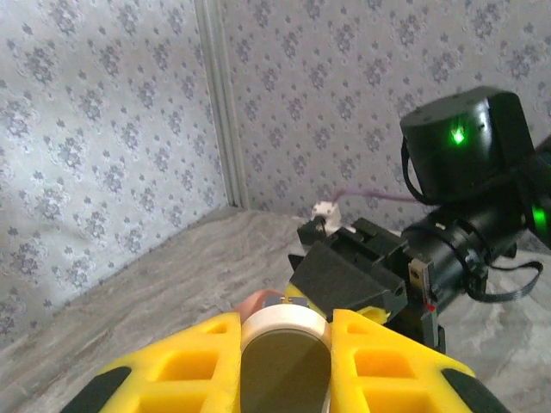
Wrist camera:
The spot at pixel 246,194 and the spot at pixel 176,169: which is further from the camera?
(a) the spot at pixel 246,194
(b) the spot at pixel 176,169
a
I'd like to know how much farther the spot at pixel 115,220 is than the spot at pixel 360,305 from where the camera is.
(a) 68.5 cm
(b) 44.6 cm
b
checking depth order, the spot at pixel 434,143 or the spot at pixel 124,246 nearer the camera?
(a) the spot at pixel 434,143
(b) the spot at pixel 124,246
a
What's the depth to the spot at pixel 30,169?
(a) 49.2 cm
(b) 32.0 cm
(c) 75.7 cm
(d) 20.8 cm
a
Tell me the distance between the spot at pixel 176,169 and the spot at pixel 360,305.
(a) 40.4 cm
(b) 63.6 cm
b
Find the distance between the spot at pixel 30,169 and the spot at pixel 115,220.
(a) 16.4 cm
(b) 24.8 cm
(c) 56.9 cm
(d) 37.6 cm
a
